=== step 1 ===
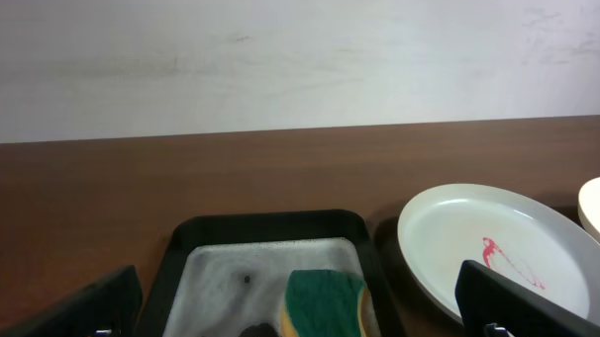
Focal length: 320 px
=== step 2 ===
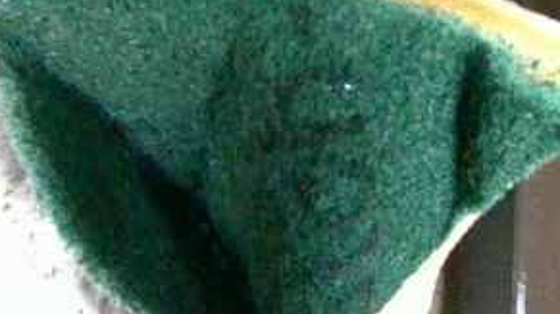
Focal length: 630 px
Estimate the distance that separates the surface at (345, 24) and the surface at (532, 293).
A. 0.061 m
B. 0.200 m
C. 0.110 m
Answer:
C.
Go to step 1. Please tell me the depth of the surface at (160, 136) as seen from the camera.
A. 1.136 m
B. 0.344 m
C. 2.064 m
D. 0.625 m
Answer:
D.
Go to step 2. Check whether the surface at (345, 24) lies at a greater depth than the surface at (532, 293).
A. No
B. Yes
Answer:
A.
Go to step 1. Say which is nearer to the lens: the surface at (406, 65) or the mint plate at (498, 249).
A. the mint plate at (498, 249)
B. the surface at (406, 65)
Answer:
A.
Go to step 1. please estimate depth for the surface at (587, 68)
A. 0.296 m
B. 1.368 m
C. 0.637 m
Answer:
C.
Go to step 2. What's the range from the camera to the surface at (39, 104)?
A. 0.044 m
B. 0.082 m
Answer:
B.
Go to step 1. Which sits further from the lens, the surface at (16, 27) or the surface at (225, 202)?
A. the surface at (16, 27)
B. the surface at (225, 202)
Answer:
A.
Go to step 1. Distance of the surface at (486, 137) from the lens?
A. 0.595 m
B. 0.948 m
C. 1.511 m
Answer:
A.
